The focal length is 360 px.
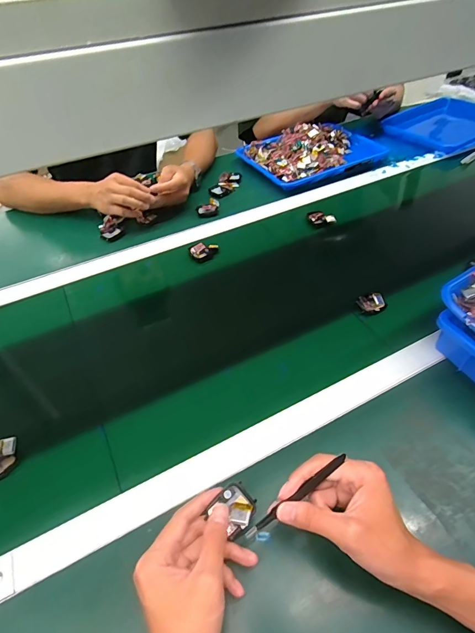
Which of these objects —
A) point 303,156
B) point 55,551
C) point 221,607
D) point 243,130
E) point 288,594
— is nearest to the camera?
point 221,607

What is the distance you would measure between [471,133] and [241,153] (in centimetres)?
78.6

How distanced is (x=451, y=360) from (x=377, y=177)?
0.565 meters

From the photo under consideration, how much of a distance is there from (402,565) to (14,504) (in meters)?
0.476

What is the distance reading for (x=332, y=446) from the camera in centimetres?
43.2

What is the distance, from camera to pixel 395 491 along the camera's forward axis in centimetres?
40.1

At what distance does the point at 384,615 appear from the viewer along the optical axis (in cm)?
34.2

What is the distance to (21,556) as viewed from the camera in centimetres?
37.7

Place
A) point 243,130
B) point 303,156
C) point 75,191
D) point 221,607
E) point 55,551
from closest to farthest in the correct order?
point 221,607, point 55,551, point 75,191, point 303,156, point 243,130

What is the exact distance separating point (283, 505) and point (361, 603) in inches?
5.23

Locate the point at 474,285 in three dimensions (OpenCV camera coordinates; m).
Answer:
(0.312, -0.040, 0.480)

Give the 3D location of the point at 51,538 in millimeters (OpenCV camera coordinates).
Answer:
(-207, 247, 404)

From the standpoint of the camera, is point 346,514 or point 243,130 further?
point 243,130

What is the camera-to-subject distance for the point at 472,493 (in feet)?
1.306

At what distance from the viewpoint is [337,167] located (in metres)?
0.878

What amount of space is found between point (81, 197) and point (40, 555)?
2.112ft

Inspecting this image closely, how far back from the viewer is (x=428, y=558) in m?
0.305

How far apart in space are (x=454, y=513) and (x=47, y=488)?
517mm

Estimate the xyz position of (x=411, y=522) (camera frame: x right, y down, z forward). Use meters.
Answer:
(0.181, 0.214, 0.378)

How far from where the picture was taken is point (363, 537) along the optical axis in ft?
0.994

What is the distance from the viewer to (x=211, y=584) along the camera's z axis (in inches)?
11.77

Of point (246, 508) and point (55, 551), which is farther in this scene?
point (55, 551)

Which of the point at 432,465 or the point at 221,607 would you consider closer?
the point at 221,607
